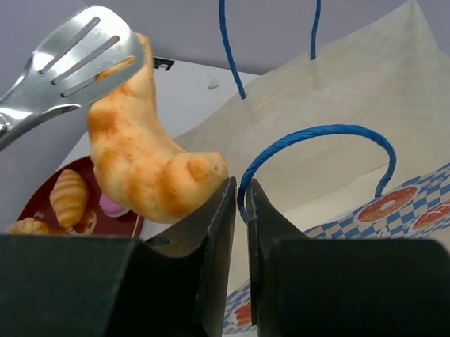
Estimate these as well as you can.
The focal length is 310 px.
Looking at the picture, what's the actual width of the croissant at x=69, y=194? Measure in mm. Around 72 millimeters across.
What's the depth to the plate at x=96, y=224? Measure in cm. 59.9 centimeters from the camera.
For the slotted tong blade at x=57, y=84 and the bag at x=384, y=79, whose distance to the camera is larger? The bag is more distant.
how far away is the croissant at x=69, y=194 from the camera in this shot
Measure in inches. Roughly 23.9 inches.
